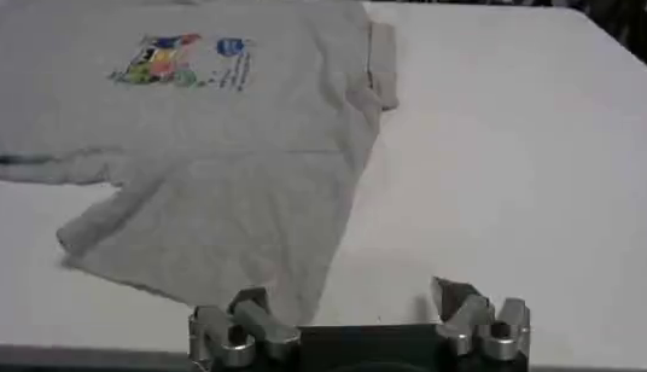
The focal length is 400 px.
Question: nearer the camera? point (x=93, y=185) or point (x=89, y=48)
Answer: point (x=93, y=185)

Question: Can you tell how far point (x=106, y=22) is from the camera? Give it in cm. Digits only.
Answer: 59.2

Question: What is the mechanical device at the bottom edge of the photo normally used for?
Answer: Gripping and handling objects

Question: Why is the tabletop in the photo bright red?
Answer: It is white, not red.

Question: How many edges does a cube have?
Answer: A cube has twelve edges.

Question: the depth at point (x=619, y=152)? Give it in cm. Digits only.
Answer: 34.7

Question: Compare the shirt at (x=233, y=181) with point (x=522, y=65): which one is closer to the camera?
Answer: shirt at (x=233, y=181)

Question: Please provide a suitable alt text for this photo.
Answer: A garment with a colourful print lies spread out on a table in front of a robotic gripper.

